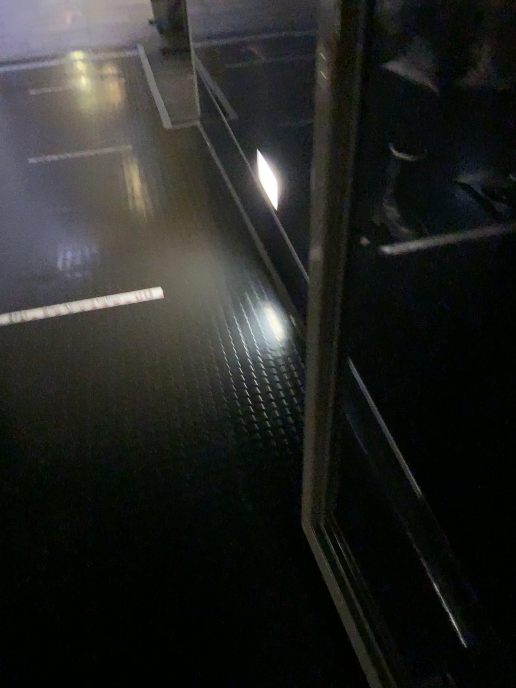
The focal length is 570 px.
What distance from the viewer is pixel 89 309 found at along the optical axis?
205 cm

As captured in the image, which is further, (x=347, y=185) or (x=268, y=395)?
(x=268, y=395)

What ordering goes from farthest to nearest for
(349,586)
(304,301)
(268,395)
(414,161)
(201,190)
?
(201,190) > (304,301) > (268,395) > (349,586) > (414,161)

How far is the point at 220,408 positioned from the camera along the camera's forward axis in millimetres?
1633

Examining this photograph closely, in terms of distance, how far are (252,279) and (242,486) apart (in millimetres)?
951

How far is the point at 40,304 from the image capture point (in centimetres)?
208

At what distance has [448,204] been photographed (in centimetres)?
69

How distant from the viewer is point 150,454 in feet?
4.97

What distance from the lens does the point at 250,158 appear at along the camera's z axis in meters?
2.31

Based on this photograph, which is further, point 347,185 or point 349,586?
point 349,586

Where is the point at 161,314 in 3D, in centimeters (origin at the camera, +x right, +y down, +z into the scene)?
(-34, -8, 201)

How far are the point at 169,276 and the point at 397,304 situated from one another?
5.32ft

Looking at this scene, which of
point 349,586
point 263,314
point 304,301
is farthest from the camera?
point 263,314

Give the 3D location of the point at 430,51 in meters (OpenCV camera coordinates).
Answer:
(0.14, -0.24, 0.47)

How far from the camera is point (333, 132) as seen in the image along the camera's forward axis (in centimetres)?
64

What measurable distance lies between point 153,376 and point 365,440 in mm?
1046

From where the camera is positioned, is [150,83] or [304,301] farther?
[150,83]

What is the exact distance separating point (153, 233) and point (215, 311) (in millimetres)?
691

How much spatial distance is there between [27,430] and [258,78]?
148 cm

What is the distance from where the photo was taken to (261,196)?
2139 millimetres

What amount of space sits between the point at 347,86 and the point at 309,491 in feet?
2.44

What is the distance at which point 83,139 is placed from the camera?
3.48 m

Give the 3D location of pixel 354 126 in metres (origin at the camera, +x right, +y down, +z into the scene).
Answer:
(0.11, -0.23, 0.63)
